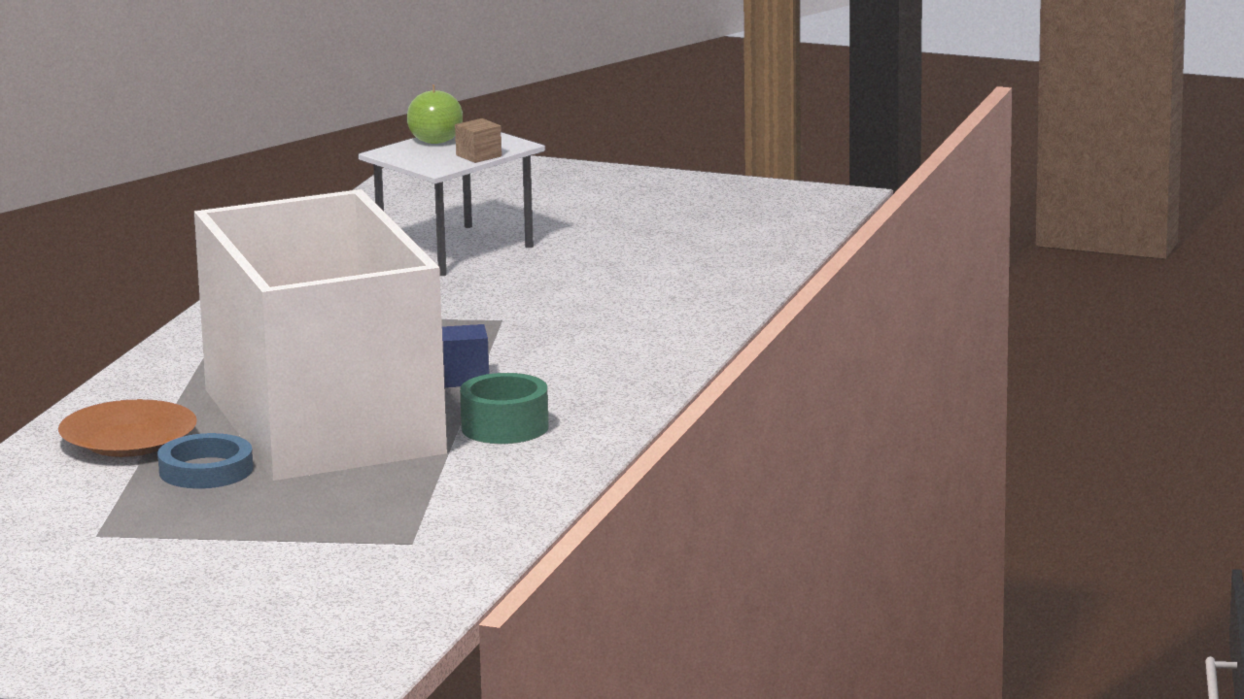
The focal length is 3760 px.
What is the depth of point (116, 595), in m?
3.844
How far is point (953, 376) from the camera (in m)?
4.816
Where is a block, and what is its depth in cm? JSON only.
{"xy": [478, 140], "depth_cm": 472.9}
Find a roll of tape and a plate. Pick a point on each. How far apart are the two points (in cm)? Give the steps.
Roll of tape: pixel (205, 472), depth ≈ 409.9 cm
Plate: pixel (127, 426), depth ≈ 427.2 cm
Gap across the image ≈ 11.7 cm
Depth gap = 427.2 - 409.9 = 17.3 cm
Distance = sqrt(gap across the image^2 + depth gap^2) = sqrt(11.7^2 + 17.3^2) = 20.9 cm
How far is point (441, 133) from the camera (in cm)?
478.8
